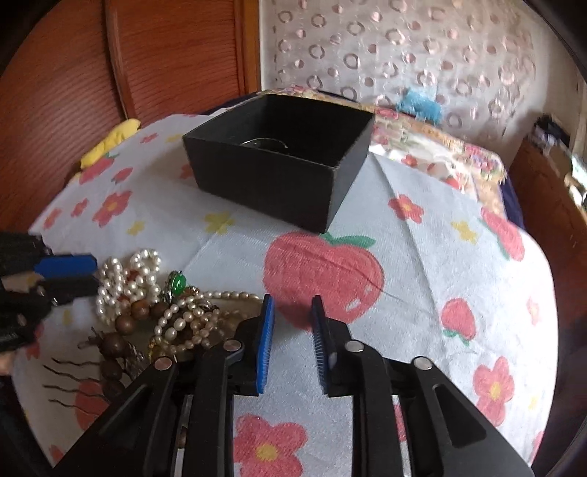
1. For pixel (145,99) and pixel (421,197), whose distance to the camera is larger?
pixel (145,99)
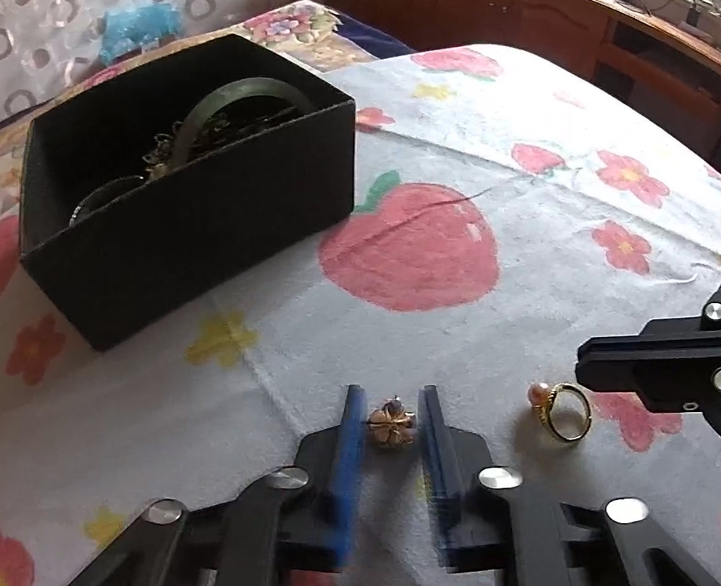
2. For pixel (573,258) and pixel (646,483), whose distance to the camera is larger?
pixel (573,258)
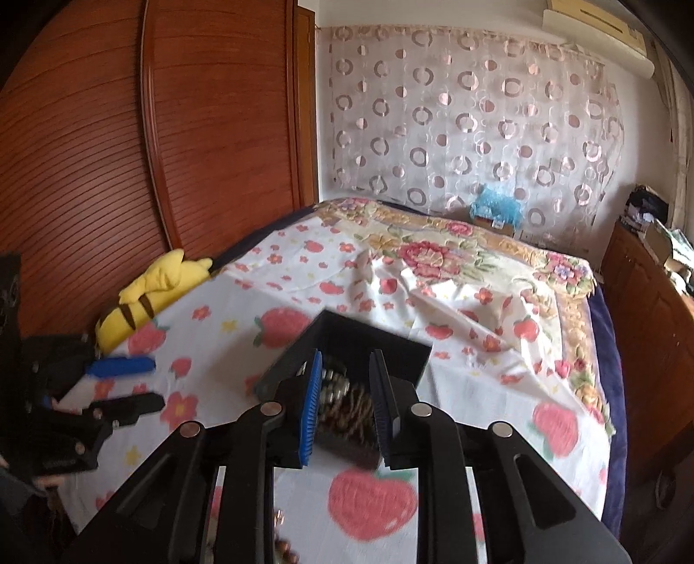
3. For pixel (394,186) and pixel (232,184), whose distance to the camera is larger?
pixel (394,186)
